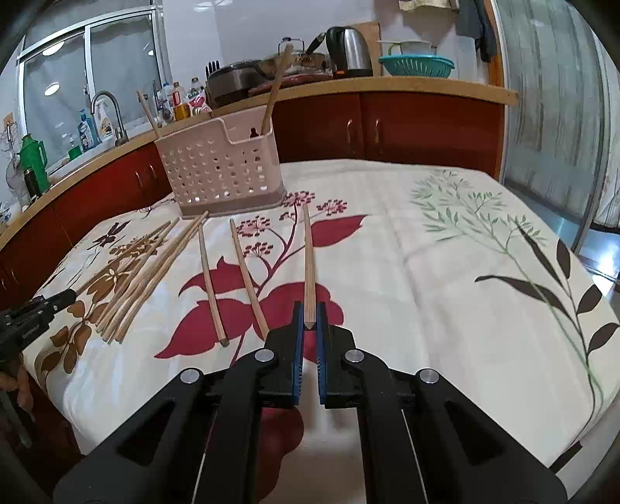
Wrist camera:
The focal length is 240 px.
Input: How far is the point at <188, 102> beyond the point at <197, 161> as seen from the camera?
a. 1425 millimeters
b. 2015 millimeters
c. 713 millimeters
d. 1008 millimeters
Output: c.
Input: Let me know the depth of the point at <216, 292>.
a. 337 millimeters
b. 213 millimeters
Output: b.
Input: What depth would a depth sensor at the camera report for the point at <118, 147>?
a. 276 millimeters
b. 602 millimeters
Output: b.
Input: Give me the direct distance from the point at <197, 161> to the point at <118, 147>.
a. 666 millimeters
b. 386 millimeters
c. 1981 millimeters
d. 1149 millimeters
Output: a.
Input: distance camera the point at <199, 129>
a. 267 millimeters
b. 539 millimeters
Output: a.
Input: From where this photo was taken, how far away is the point at <211, 63>?
a. 489 millimeters
b. 994 millimeters
c. 697 millimeters
Output: b.
Input: Please report the distance between the lens and the point at <443, 127>.
a. 468 millimeters
b. 280 millimeters
Output: a.
